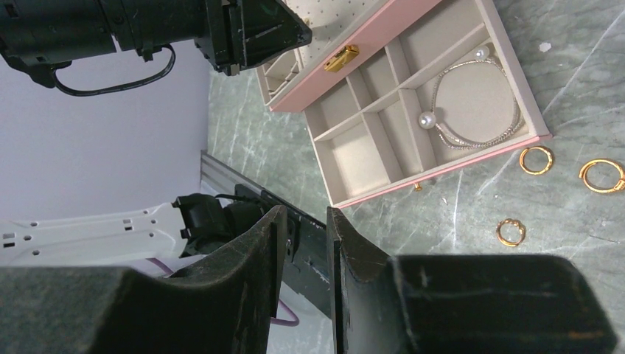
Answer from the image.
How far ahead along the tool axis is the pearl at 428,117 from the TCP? 13.6 cm
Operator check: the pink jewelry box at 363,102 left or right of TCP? right
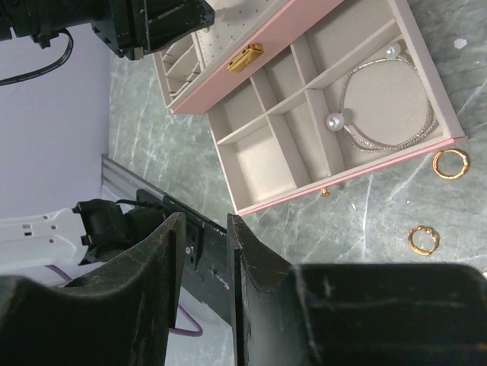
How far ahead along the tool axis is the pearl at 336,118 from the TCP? 13.4 cm
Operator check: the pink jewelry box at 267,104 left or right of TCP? right
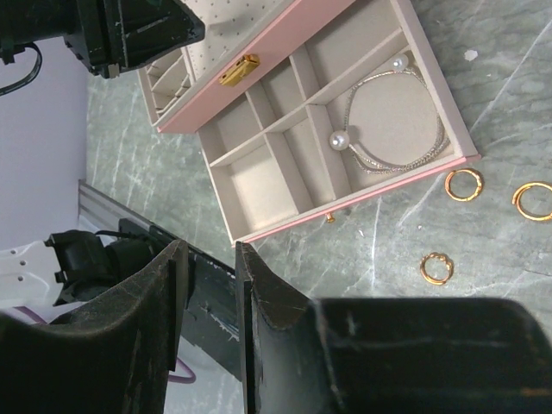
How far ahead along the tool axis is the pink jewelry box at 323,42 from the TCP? 20.9 cm
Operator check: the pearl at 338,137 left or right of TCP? right
